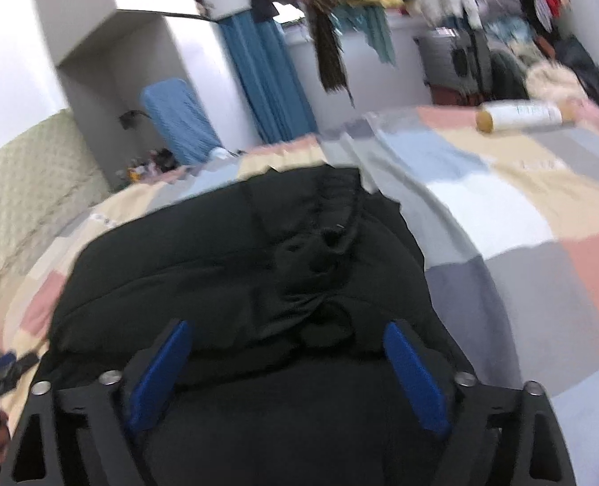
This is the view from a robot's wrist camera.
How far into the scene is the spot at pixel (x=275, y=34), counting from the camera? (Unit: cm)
148.0cm.
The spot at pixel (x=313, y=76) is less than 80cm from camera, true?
No.
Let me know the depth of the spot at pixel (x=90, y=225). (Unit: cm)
59.8cm.
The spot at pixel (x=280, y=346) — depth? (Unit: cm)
18.2cm.
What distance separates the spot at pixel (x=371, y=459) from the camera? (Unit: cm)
13.9cm.
